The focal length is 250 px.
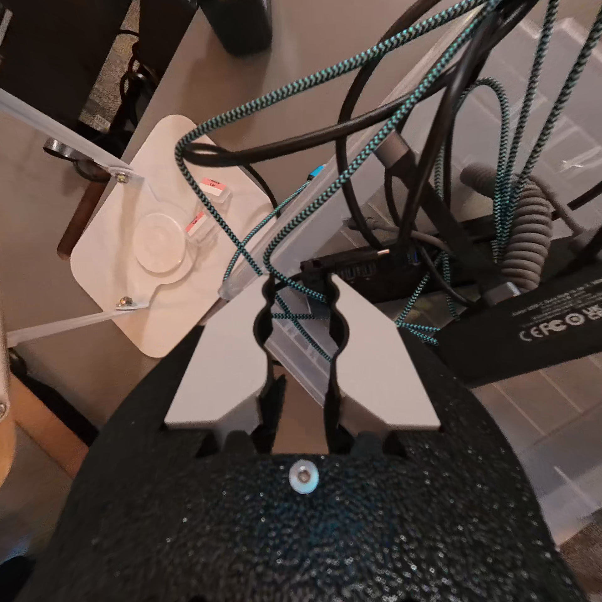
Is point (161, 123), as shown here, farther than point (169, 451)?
Yes

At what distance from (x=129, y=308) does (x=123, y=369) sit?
9.7cm

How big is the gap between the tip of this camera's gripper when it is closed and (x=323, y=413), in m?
0.157

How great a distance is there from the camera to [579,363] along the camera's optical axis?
0.698ft

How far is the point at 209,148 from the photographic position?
237 mm

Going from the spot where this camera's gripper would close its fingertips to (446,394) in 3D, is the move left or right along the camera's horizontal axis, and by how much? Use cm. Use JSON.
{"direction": "right", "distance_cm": 4.0}

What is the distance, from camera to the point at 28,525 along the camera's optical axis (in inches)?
11.64

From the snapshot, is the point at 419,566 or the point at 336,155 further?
the point at 336,155

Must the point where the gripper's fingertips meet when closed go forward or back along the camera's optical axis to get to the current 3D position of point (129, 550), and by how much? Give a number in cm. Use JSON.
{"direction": "back", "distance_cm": 11.2}

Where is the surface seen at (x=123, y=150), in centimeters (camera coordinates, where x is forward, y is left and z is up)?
(29.7, 20.8, 17.7)

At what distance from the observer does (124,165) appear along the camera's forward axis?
0.242 m

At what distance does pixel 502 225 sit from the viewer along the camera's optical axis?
0.140 metres

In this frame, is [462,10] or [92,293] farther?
[92,293]

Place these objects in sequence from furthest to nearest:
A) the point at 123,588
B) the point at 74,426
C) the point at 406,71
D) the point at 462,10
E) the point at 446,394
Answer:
1. the point at 74,426
2. the point at 406,71
3. the point at 462,10
4. the point at 446,394
5. the point at 123,588

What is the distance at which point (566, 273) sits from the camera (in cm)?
11.4

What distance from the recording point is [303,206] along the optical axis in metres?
0.145

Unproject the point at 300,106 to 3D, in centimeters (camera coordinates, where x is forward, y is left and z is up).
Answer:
(23.4, 0.0, 18.0)

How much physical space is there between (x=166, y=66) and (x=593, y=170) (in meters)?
0.378

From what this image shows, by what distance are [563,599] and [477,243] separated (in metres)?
0.171

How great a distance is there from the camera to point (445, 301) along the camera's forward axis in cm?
22.0

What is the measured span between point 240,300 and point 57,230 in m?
0.340

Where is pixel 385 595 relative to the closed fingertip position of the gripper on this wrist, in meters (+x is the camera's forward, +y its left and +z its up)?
(-0.115, -0.012, -0.058)

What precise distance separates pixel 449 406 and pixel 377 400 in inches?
0.75

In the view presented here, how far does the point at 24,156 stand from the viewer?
30.0 cm

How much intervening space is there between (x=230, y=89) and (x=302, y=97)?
0.240ft

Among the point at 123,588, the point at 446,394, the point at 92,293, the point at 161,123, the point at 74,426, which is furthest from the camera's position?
the point at 74,426

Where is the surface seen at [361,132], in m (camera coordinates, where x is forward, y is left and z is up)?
(0.148, -0.036, 0.099)
